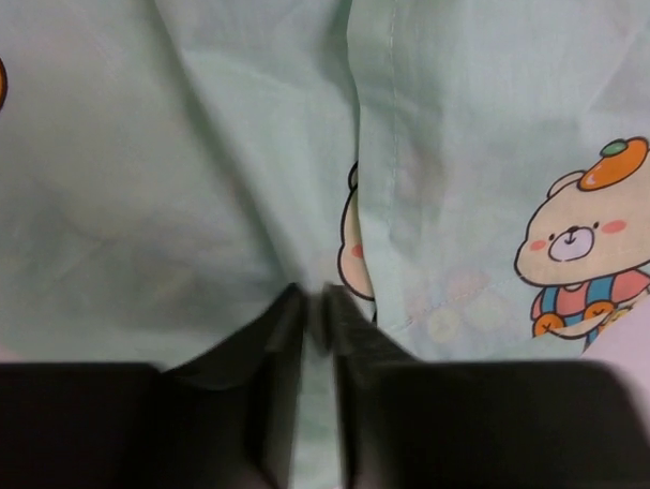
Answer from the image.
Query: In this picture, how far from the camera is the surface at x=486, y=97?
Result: 12.4 cm
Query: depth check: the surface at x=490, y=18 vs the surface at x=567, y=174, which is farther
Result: The surface at x=567, y=174
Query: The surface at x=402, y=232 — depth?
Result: 14.5 cm
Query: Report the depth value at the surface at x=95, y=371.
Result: 3.4 cm
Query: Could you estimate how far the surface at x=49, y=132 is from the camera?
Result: 11.7 cm
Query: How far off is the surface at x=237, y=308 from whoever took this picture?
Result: 14.4 cm
